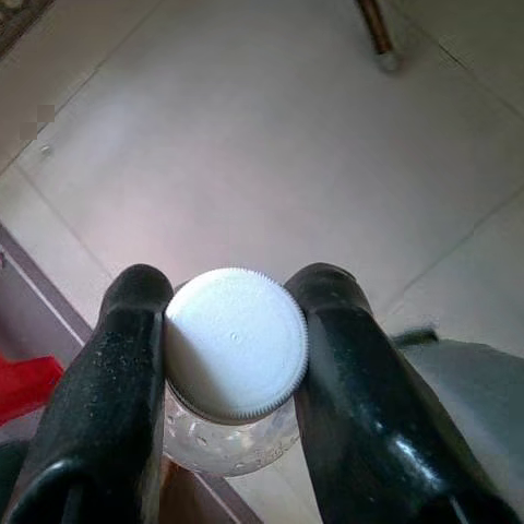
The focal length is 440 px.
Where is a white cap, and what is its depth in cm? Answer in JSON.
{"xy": [236, 338], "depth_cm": 7.7}
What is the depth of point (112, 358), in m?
0.064
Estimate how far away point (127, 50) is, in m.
0.764
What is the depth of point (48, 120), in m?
0.776
